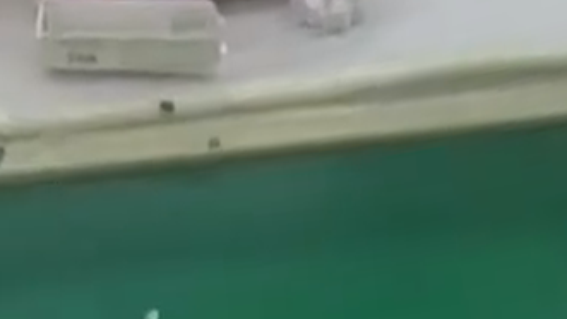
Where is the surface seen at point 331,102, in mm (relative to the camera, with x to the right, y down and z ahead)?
(27, -33, 787)

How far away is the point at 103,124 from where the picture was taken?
736mm

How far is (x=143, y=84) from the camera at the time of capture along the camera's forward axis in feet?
2.49

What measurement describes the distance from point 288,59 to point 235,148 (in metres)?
0.07

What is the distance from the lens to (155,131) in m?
0.74

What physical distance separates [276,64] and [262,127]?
49 millimetres

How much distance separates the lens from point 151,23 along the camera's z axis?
2.579 feet

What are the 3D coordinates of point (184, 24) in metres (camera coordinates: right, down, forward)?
(-0.059, -0.079, 0.790)

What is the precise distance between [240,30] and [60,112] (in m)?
0.13

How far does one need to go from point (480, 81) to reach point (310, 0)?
115 mm

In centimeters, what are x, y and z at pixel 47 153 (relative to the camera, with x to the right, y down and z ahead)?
(-12.9, -0.3, 72.5)

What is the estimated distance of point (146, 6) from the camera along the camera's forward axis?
79.4 centimetres

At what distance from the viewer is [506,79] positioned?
822mm

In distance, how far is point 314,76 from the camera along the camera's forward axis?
2.606ft

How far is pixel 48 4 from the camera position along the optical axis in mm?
785

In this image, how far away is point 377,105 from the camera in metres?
0.79

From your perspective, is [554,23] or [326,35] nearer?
[326,35]

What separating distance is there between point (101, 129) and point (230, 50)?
3.71 inches

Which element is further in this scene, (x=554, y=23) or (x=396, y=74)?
(x=554, y=23)

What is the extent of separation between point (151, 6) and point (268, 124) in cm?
10.5

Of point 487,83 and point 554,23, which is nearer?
point 487,83
